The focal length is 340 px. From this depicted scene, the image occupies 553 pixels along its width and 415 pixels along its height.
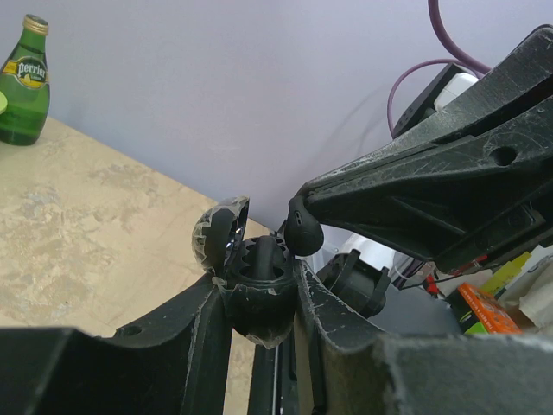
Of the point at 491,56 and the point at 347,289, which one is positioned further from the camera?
the point at 491,56

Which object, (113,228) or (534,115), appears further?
(113,228)

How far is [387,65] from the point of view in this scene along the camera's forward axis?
608 millimetres

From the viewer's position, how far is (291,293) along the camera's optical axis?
0.354 ft

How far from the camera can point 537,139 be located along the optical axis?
4.79 inches

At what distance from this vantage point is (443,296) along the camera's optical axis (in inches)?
34.11

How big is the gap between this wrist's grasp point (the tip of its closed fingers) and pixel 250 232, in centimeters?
52.6

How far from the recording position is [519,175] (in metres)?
0.134

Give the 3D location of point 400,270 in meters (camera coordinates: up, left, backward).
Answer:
(-0.141, -0.279, -0.791)

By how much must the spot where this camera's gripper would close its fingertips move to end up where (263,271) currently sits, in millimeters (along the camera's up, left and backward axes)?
(5, -2, 40)

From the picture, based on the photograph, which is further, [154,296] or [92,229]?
[92,229]

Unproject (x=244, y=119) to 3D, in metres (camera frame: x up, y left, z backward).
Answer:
(0.179, 0.073, -0.666)

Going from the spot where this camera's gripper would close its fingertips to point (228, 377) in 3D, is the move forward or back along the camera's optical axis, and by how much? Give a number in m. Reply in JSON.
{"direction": "forward", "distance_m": 0.243}

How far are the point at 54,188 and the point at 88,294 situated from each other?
19.8cm

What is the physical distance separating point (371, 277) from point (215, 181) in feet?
1.363

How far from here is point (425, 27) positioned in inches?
22.71

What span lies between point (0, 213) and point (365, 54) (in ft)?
1.973

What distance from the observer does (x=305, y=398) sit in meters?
0.070

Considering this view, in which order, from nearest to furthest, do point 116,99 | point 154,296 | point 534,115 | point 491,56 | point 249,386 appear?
point 534,115 < point 249,386 < point 154,296 < point 491,56 < point 116,99

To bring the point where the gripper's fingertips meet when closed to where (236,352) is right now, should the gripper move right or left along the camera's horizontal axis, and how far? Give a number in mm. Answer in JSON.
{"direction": "left", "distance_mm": 50}

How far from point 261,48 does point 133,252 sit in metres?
0.414

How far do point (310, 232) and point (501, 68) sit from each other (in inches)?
4.12

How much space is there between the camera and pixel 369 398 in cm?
3.5

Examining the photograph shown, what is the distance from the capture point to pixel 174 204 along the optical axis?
1.999 ft

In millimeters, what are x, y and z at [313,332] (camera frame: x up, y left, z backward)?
(-27, -7, -73)

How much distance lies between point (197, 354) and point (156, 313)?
2.0cm

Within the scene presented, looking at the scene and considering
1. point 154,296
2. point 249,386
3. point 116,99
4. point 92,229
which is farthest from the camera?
point 116,99
